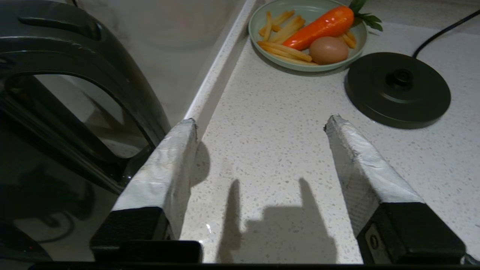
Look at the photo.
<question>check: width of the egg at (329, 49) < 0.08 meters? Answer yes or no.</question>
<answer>Yes</answer>
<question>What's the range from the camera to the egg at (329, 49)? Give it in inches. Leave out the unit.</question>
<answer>14.4</answer>
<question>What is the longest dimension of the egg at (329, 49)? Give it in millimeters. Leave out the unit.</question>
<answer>57</answer>
